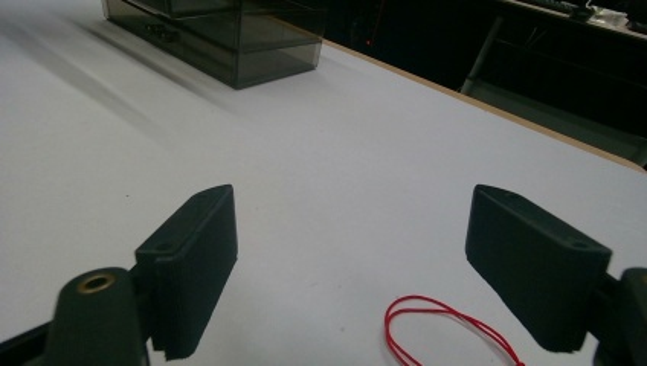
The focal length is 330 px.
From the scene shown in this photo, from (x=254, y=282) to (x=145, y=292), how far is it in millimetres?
98

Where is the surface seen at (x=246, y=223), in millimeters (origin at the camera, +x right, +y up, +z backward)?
(-43, -23, -186)

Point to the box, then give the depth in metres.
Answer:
(229, 38), 0.299 metres

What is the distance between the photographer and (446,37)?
1.710 metres

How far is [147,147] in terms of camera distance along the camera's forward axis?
0.223m

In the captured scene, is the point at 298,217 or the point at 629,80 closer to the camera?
the point at 298,217

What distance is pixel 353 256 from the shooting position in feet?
0.596

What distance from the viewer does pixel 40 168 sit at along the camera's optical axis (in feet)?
0.619

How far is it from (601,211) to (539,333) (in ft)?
0.904

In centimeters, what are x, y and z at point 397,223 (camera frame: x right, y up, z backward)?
(4.8, -2.6, -21.2)

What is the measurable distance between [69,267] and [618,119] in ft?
6.280

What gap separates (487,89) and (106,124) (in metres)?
1.706

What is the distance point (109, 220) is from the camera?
0.169m

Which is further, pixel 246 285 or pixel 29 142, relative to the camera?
pixel 29 142

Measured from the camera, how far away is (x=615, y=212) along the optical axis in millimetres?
280

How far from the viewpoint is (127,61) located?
326mm

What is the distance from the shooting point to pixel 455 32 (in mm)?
1671
